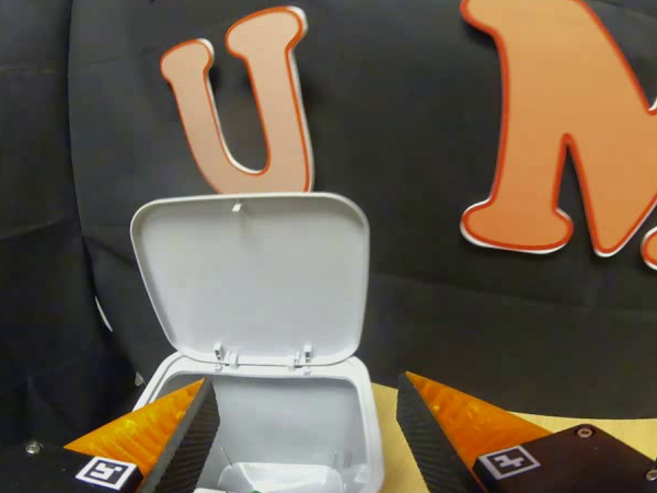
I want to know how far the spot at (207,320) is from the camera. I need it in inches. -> 12.6
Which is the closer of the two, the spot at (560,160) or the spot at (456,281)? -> spot at (560,160)
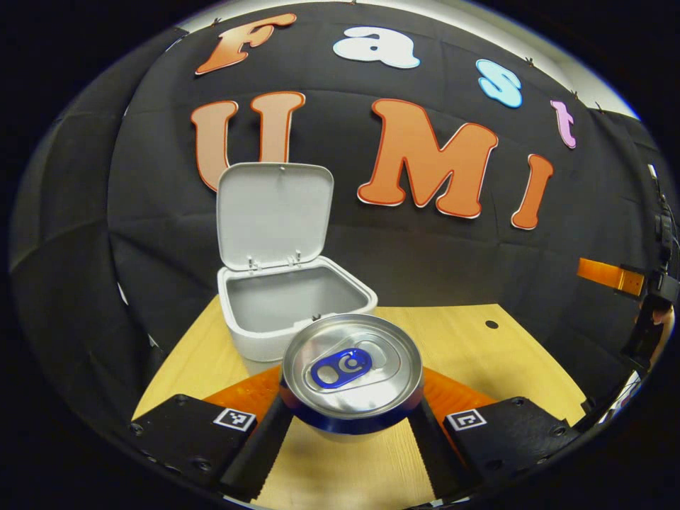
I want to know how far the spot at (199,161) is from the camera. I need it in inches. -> 19.1
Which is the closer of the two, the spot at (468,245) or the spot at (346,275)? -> spot at (346,275)
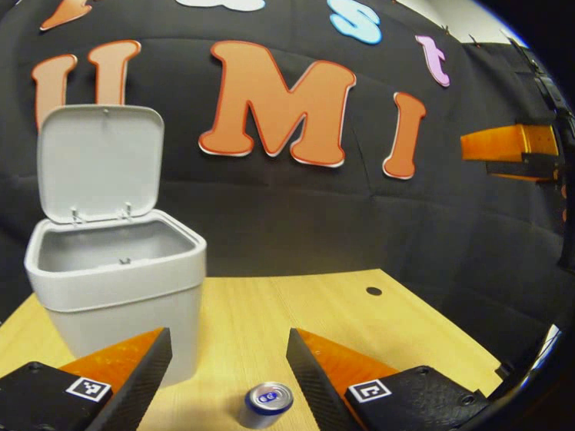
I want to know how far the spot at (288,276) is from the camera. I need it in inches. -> 31.8
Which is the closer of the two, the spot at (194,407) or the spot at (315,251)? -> spot at (194,407)
